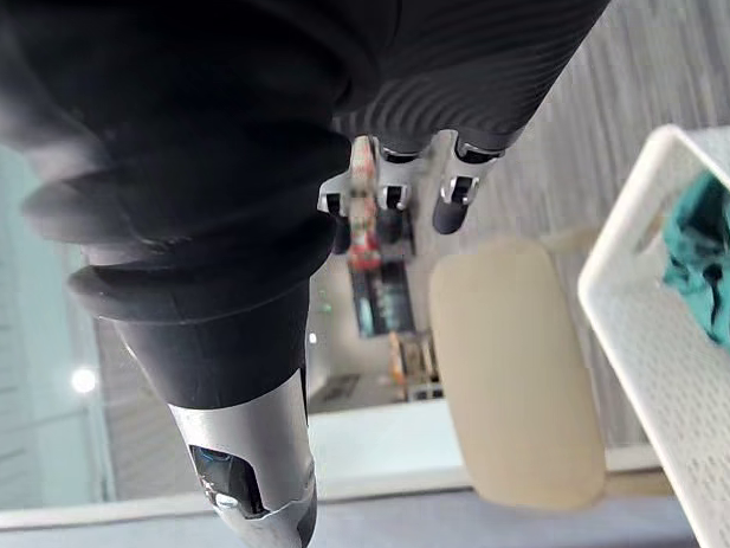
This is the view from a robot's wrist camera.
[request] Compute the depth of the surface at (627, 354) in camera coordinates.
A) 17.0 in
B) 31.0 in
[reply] A
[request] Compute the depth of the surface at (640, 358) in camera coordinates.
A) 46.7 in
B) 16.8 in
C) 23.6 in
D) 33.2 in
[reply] B
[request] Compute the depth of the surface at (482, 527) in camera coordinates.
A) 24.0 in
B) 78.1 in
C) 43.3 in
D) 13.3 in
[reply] A
